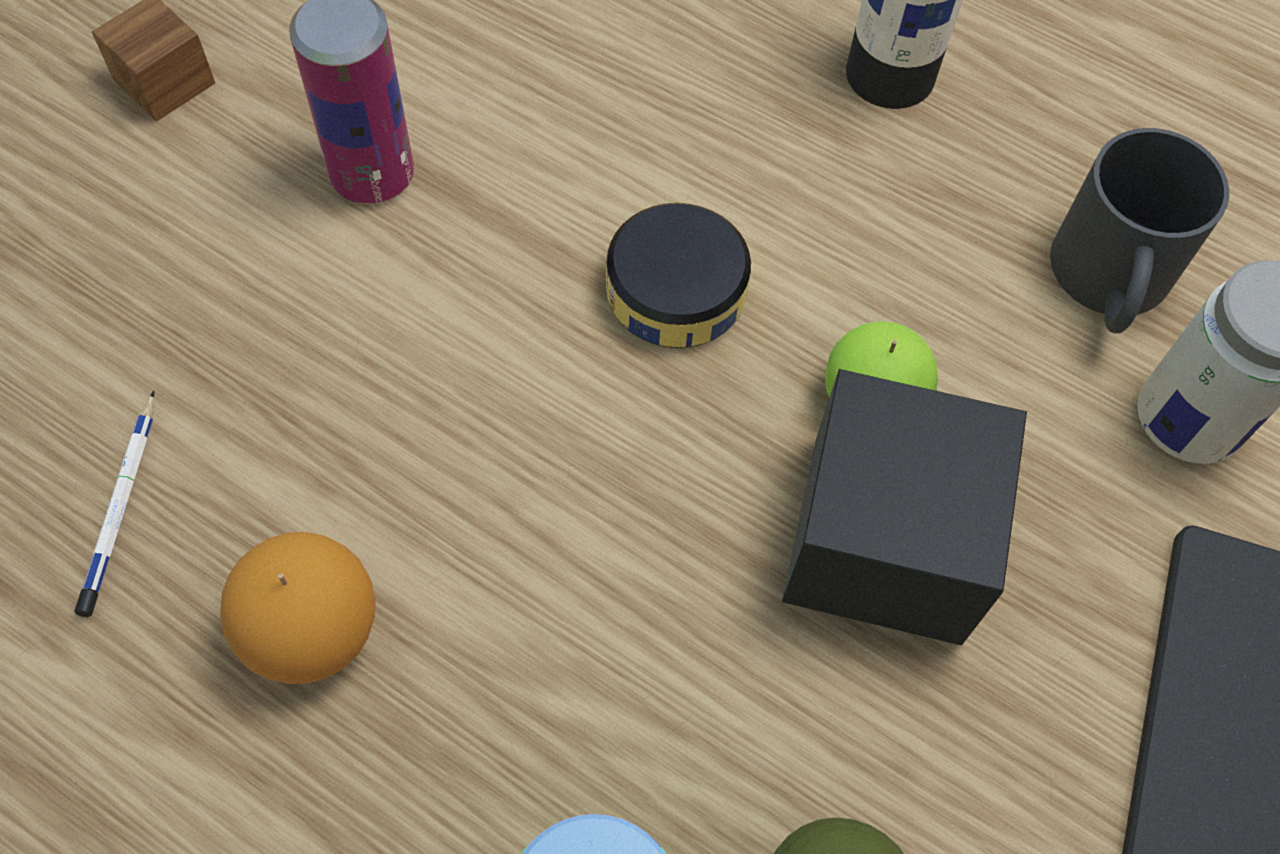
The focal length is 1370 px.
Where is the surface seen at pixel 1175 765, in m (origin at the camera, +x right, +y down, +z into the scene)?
(0.272, 0.172, 0.698)

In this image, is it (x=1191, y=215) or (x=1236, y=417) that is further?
(x=1191, y=215)

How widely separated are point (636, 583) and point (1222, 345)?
328 millimetres

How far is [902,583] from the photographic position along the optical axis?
681mm

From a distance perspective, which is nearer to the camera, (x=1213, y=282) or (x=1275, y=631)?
(x=1275, y=631)

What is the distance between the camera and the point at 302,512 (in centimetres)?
75.9

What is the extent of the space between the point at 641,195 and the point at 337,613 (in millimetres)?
340

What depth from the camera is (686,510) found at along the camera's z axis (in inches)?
30.18

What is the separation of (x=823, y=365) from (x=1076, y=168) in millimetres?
227

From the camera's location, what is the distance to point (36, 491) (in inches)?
29.92

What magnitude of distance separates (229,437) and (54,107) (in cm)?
27.4

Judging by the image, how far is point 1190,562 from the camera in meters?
0.75

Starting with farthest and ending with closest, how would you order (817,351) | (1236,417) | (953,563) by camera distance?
1. (817,351)
2. (1236,417)
3. (953,563)

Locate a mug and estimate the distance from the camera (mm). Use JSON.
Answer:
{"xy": [1152, 198], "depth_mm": 838}

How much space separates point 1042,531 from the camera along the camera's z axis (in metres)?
0.77

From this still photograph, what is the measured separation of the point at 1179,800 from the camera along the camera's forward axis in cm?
69.0

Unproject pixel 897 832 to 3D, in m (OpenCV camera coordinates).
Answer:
(0.130, 0.204, 0.691)

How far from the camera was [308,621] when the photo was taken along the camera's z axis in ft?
2.17
